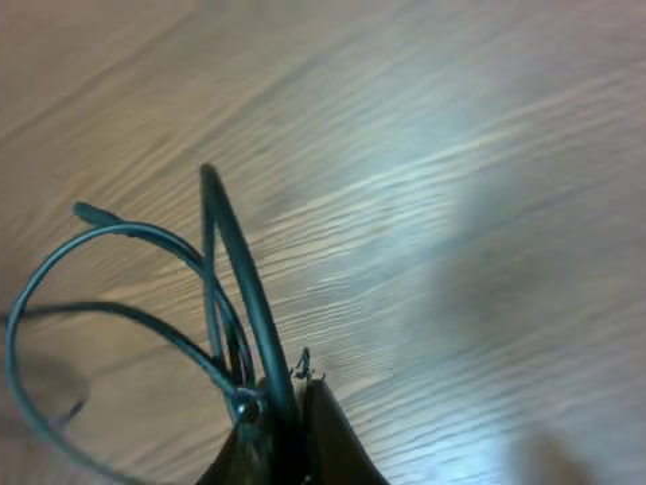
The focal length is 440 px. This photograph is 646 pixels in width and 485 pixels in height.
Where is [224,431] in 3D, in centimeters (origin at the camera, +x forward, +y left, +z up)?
(42.7, 9.8, -18.7)

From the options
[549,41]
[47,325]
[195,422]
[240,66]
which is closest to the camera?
[549,41]

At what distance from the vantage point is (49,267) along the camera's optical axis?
18.18 inches

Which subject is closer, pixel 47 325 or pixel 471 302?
pixel 471 302

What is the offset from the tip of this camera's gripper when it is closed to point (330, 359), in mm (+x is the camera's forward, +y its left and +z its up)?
(300, -11, -71)

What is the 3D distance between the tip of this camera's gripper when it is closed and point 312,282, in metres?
0.300

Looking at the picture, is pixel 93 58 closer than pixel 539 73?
No

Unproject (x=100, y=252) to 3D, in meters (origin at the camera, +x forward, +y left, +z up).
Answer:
(0.450, 0.236, -0.011)

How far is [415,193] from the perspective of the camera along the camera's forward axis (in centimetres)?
36.8

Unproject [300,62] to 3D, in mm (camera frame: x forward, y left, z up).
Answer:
(385, 20, 159)

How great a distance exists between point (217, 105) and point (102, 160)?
0.142m

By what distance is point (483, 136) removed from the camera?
1.154ft

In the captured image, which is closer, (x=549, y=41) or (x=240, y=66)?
(x=549, y=41)

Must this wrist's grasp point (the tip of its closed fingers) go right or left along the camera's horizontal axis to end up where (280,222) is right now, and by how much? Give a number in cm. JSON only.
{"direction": "left", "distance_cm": 3.5}

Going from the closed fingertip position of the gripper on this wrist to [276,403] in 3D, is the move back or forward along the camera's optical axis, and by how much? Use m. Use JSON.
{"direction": "back", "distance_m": 0.018}

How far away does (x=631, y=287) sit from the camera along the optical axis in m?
0.334

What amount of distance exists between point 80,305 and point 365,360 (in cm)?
31.2

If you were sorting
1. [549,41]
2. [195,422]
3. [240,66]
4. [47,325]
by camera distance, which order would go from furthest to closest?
1. [47,325]
2. [195,422]
3. [240,66]
4. [549,41]

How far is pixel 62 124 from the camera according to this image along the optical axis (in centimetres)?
45.3

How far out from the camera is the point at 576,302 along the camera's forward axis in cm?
34.4

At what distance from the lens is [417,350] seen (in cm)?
37.6

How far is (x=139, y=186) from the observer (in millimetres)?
433

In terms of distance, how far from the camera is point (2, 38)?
468 mm

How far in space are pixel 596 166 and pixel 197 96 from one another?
345 mm

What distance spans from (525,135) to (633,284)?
5.39 inches

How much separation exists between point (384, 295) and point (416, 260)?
4.1 centimetres

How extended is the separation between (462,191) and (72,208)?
1.297ft
